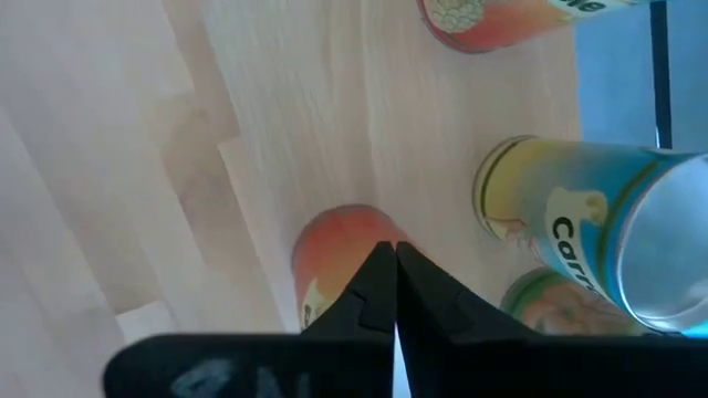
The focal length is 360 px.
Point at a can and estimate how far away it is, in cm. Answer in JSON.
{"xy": [599, 203], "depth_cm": 13.4}
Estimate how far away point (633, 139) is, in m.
1.427
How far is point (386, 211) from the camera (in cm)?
20.7
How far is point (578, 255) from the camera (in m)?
0.143
